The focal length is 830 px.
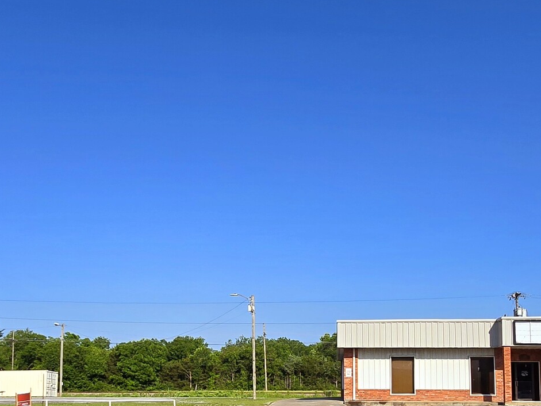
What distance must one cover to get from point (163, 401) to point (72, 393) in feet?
103

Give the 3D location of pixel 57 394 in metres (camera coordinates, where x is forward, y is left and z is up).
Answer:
(73.99, 19.09, -17.20)

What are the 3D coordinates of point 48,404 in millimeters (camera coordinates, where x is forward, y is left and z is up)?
(43616, 11774, -10659)

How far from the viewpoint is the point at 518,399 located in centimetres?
4609

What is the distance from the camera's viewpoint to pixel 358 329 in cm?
4575

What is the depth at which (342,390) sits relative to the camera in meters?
47.1

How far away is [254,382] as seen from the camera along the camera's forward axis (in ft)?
183

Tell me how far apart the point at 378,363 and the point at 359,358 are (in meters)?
1.07

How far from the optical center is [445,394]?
150 ft

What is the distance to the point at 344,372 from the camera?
4646 cm

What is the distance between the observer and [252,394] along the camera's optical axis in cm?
6553

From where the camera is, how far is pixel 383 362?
46.1m

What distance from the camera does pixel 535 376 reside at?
46.2 m

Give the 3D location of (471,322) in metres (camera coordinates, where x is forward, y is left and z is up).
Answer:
(45.28, -10.90, -6.49)
